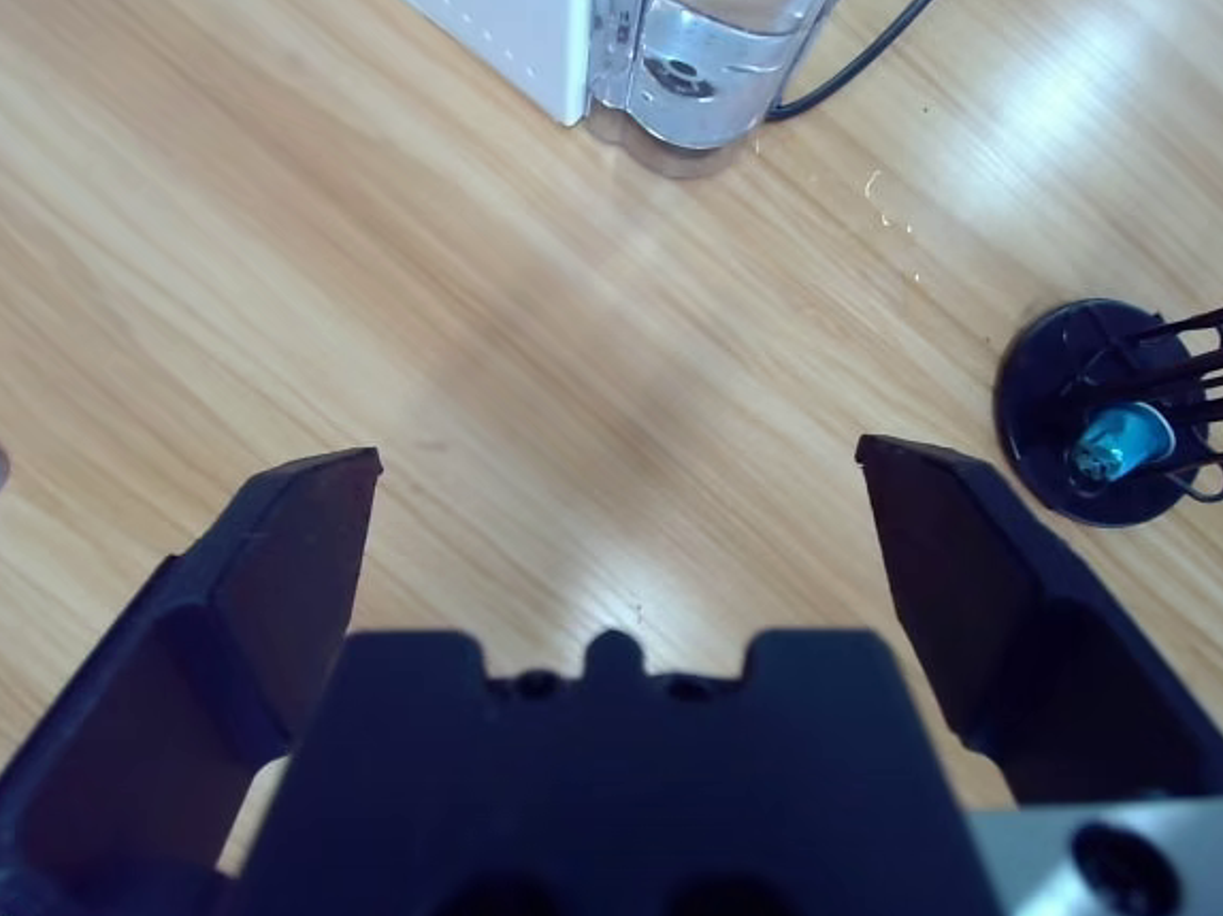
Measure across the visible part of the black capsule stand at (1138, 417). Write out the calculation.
True size ≈ 10.5 cm
Edge pixels: (1133, 305), (1143, 520)
Size in the image = √((1143 − 1133)² + (520 − 305)²) = 215 px
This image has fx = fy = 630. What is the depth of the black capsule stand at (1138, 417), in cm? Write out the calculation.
Depth = focal length × true size ÷ size in the image = 630 × 10.5 ÷ 215 = 30.8 cm
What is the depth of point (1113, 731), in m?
0.066
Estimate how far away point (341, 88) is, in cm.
28.7
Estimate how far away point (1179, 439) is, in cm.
29.1
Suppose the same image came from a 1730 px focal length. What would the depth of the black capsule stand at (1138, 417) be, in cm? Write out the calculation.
Depth = focal length × true size ÷ size in the image = 1730 × 10.5 ÷ 215 = 84.5 cm
